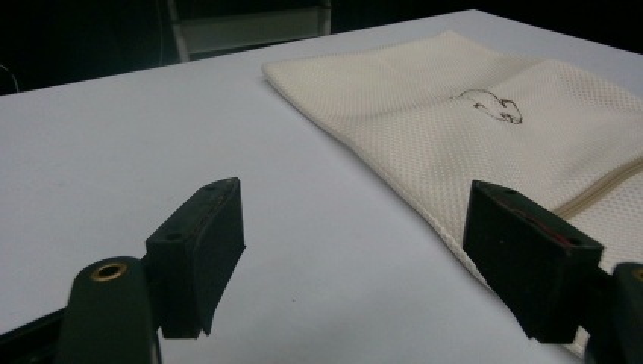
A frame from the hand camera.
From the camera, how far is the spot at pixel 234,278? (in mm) 174 millimeters
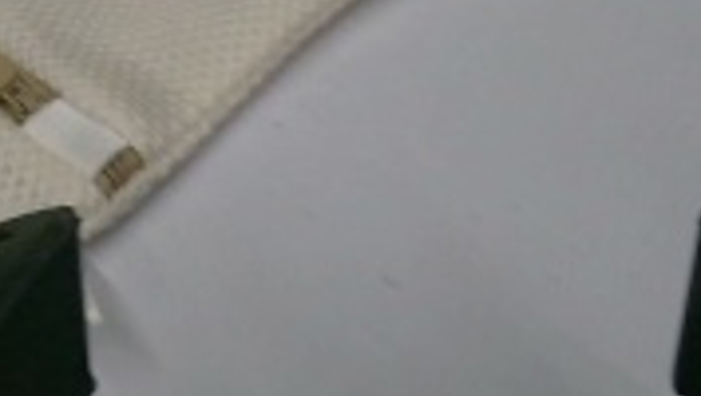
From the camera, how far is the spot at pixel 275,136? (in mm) 205 millimeters
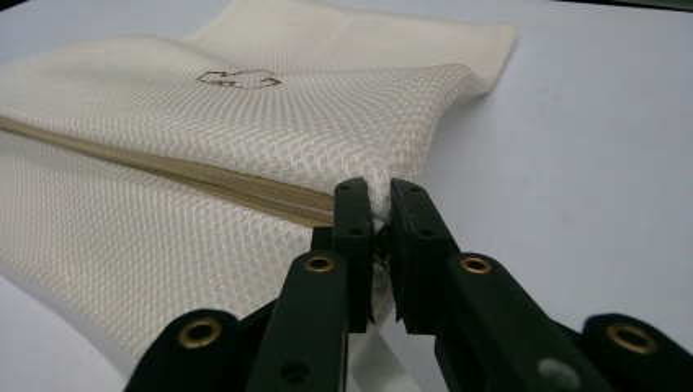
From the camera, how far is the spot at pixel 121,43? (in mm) 276 millimeters
